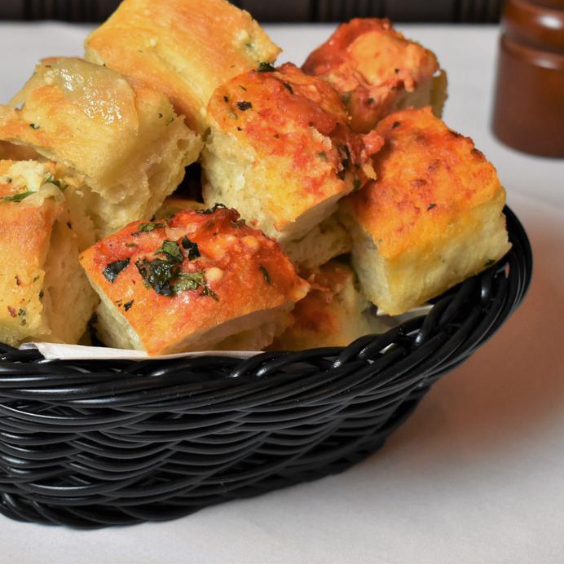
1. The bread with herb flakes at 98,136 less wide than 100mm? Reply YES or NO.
YES
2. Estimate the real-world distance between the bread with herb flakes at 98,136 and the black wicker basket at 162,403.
100mm
